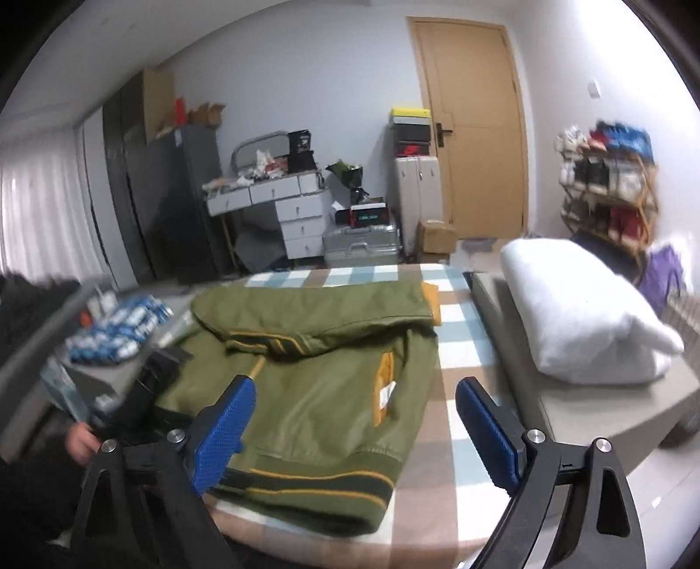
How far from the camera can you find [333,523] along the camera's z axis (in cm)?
17.0

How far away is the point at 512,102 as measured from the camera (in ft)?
4.879

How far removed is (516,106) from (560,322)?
235.3 centimetres

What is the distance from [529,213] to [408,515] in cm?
245.0

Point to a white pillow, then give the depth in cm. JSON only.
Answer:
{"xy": [577, 315], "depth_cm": 20.9}

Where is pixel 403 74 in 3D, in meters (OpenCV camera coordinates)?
(0.374, -1.777, 1.547)

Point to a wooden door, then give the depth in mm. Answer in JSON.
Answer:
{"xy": [477, 131], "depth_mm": 1690}

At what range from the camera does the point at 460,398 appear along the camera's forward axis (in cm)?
10.5

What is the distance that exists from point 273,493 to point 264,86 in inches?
102.37

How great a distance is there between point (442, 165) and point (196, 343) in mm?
2089

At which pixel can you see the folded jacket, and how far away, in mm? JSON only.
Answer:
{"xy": [315, 350], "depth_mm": 396}

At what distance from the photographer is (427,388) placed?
12.73 inches

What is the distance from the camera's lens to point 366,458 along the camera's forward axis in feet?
0.688

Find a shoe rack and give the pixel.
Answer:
(608, 184)

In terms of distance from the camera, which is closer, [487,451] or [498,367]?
[487,451]

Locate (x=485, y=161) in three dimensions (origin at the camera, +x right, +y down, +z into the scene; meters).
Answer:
(1.051, -1.128, 1.797)

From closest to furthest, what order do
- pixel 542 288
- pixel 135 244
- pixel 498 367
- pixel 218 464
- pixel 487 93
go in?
1. pixel 218 464
2. pixel 542 288
3. pixel 498 367
4. pixel 487 93
5. pixel 135 244

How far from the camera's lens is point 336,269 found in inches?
28.74

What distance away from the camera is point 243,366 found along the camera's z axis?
0.391 metres

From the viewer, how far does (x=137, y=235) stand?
2.068 m

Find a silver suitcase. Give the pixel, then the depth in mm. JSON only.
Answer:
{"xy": [363, 245], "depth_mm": 1559}

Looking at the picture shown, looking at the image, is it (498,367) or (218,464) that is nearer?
(218,464)

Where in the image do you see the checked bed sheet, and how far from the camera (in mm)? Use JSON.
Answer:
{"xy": [455, 350], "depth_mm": 394}
